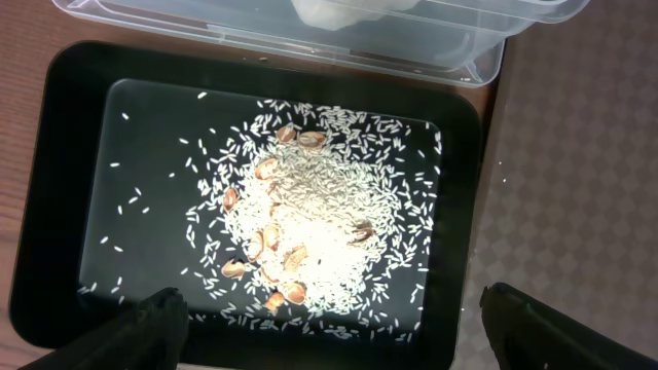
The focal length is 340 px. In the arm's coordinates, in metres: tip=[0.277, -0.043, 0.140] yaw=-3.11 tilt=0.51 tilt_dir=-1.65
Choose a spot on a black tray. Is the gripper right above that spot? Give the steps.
Black tray: pixel (53, 317)
Spot straight below the gripper: (316, 243)
Error right in the image ≈ -0.170 m
Error up in the image ≈ -0.048 m
Image right, in the arm's axes = (cos(yaw), sin(yaw)) = (cos(-3.11), sin(-3.11)) = (-1.000, -0.032)
Image up, in the arm's axes = (-sin(yaw), cos(yaw)) = (0.032, -1.000)
Move = error right × image right + error up × image up = -0.170 × (-1.000, -0.032) + (-0.048) × (0.032, -1.000) = (0.168, 0.053) m
New position = tip + move = (0.277, -0.043) + (0.168, 0.053) = (0.445, 0.010) m
Distance to move = √(0.168² + 0.053²) = 0.176 m
Lined up (within 0.02 m)? 0.176 ≥ 0.02, so no
